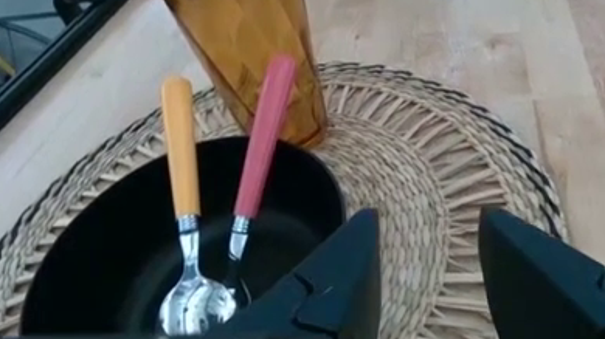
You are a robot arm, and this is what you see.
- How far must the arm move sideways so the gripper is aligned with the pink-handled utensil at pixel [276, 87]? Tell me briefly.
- 70 mm left or so.
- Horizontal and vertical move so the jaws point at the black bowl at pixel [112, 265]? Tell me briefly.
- 163 mm left and 111 mm down.
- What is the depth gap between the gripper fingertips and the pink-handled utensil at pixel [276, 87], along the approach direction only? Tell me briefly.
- 188 mm forward.
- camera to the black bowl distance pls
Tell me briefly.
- 285 mm or so.
